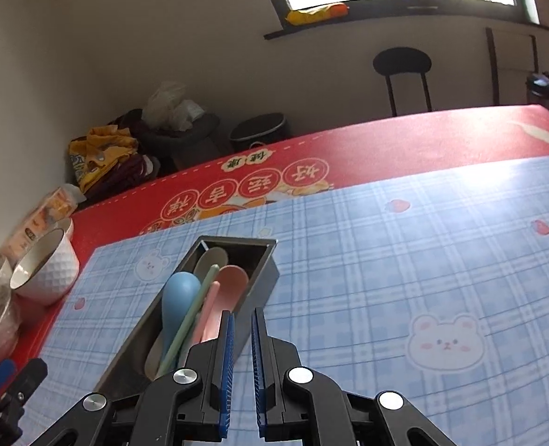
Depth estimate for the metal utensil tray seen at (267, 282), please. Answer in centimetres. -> 25.8cm
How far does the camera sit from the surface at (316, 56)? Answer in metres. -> 1.033m
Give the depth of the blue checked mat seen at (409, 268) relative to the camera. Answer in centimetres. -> 24.3cm
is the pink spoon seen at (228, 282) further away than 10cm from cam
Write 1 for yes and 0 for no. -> 1
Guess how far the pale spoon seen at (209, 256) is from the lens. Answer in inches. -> 11.3in
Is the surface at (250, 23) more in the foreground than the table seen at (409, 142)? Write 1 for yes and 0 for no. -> 0
